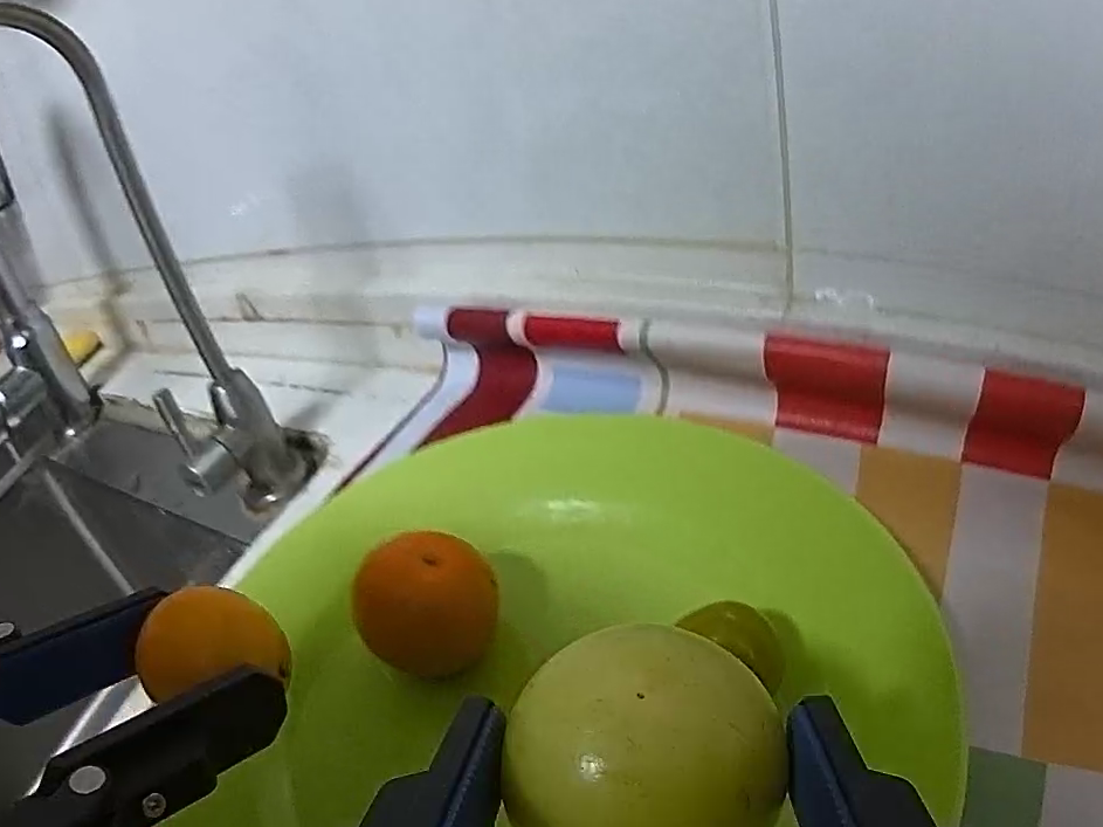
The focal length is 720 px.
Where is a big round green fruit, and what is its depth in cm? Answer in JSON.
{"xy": [645, 746], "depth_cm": 9.9}
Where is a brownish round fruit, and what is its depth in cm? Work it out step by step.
Pixel: (424, 593)
Edges: (424, 531), (424, 677)
Size in pixels = 677 - 531 = 146 px
Physical size ≈ 3.9 cm
Distance = focal length × physical size / size in pixels = 720 × 3.9 / 146 = 19.2 cm
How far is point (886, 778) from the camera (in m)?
0.091
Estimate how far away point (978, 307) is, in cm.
21.6
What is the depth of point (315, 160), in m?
0.283
